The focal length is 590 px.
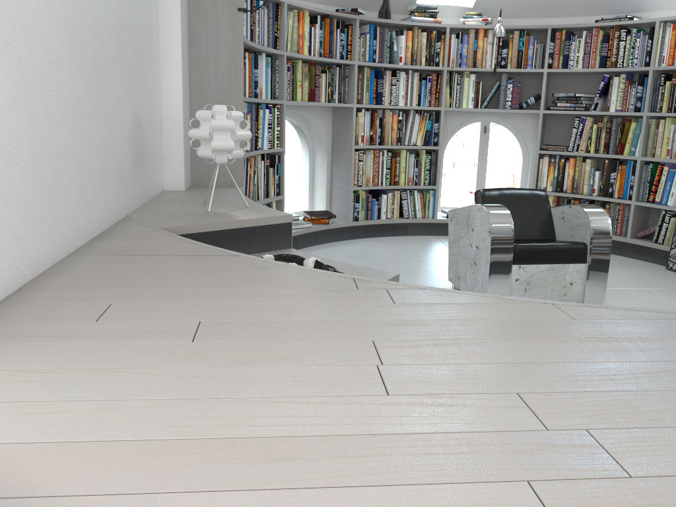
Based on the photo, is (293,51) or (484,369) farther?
(293,51)

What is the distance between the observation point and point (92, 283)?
1.68 metres

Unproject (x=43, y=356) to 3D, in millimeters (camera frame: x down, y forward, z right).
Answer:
(244, 1189, -599)

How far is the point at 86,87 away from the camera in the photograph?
2171 millimetres

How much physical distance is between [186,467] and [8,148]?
3.69ft

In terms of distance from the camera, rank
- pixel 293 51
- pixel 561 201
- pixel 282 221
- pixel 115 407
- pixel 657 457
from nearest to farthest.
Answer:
pixel 657 457 < pixel 115 407 < pixel 282 221 < pixel 293 51 < pixel 561 201

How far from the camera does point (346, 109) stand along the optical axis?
5.48 meters

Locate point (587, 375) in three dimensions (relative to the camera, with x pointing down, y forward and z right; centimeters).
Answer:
(28, 118, 50)

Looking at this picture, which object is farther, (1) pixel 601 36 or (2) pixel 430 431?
(1) pixel 601 36

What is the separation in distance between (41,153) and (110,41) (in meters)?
0.90

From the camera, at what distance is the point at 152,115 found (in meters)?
3.28

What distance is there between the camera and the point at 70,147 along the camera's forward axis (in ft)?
6.59

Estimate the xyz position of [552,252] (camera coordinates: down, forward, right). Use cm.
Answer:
(10, 364, 133)

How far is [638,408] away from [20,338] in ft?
4.12

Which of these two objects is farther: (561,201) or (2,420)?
(561,201)

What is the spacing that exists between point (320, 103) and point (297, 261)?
111 inches

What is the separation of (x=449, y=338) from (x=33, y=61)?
1.41 meters

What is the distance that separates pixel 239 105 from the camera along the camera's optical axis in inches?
151

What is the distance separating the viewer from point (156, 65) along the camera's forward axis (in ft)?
11.1

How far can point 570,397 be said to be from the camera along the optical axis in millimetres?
1084

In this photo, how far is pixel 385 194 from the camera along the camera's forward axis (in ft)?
19.1

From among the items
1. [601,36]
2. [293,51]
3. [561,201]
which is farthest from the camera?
[561,201]

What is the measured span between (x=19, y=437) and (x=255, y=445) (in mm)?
363
